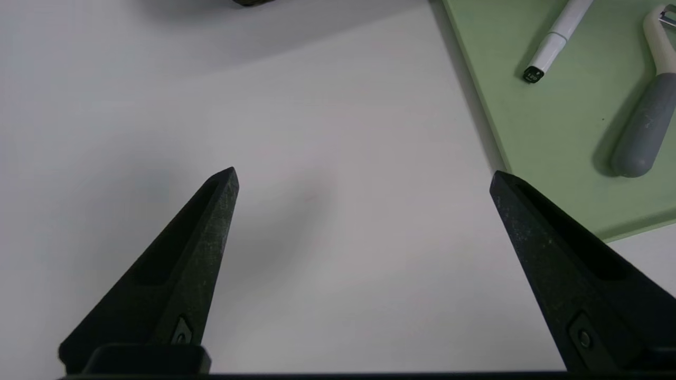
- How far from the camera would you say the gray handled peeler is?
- Around 0.237 metres
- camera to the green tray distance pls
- Around 0.261 metres
